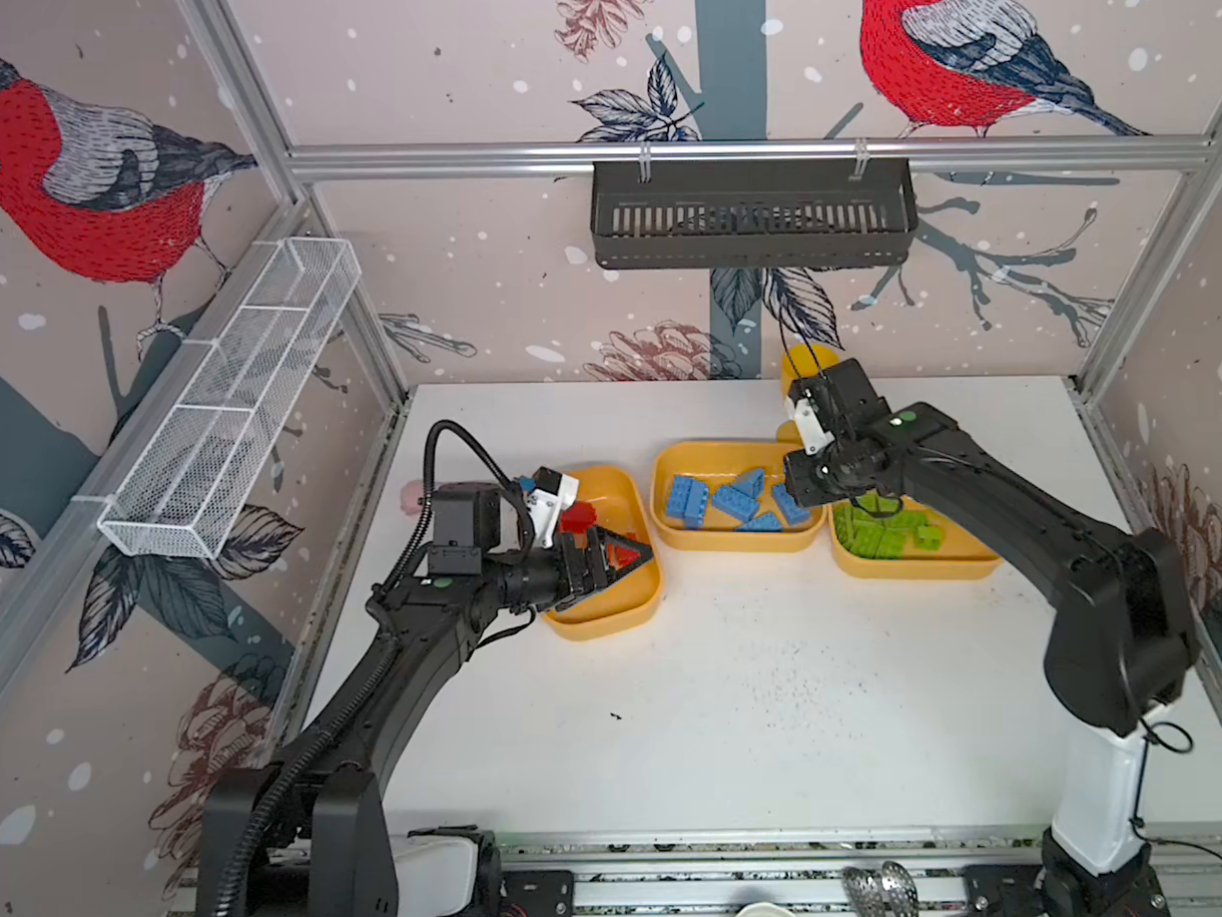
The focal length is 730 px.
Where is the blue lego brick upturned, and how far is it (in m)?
(687, 495), 1.068 m
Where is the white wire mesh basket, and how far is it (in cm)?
(260, 339), 87.2 cm
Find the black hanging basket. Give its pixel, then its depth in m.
(860, 211), 0.979 m
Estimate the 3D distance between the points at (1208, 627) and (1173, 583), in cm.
61.7
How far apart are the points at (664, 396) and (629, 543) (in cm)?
54.3
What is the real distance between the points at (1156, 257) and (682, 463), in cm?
76.2
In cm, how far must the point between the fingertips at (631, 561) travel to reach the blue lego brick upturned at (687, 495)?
25.9
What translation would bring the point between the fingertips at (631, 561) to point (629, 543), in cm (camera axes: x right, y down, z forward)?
0.3, -2.7, -5.2
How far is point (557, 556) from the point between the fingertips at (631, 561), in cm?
10.4
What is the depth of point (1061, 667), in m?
0.55
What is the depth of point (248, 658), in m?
0.90
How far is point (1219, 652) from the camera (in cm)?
97.7
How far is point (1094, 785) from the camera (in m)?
0.59
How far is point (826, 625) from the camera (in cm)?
96.1
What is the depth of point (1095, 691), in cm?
52.4
